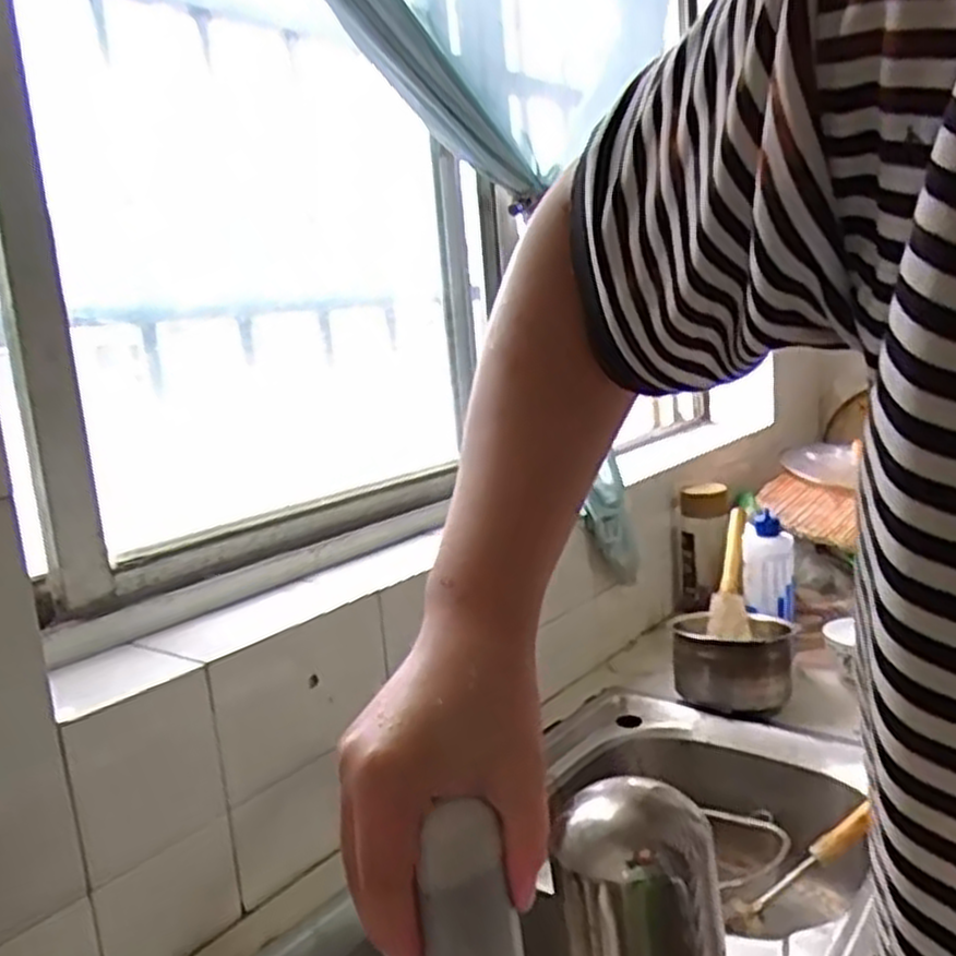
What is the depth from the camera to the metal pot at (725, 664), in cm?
104.3
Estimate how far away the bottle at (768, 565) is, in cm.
110.7
